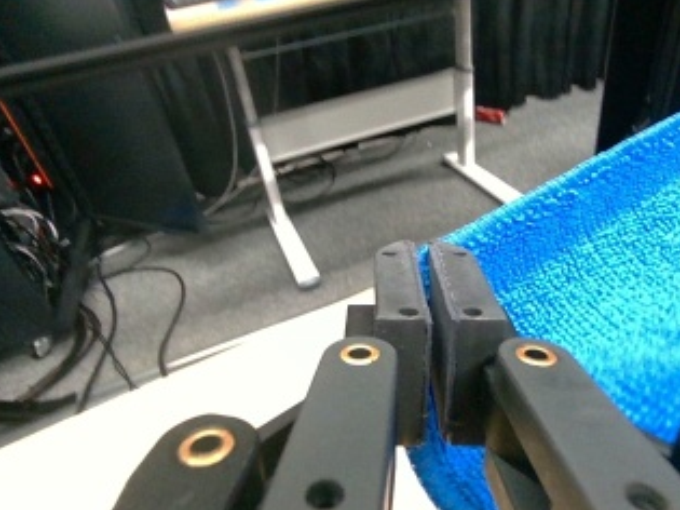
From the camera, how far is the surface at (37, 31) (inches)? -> 51.2 inches
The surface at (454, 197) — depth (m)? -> 1.646 meters
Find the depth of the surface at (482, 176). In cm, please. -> 167.1 centimeters
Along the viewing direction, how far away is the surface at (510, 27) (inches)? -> 78.0 inches
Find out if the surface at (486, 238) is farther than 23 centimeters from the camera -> no
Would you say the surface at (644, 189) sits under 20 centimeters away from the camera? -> yes
